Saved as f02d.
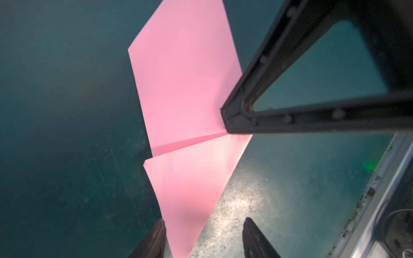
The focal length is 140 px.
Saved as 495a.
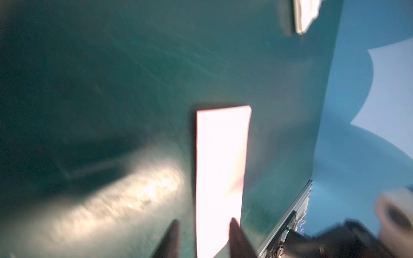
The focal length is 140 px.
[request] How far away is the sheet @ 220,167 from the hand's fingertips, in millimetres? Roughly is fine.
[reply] It measures 99 millimeters.
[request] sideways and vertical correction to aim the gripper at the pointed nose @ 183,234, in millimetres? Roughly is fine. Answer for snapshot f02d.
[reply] Roughly 19 millimeters to the left and 49 millimeters down.
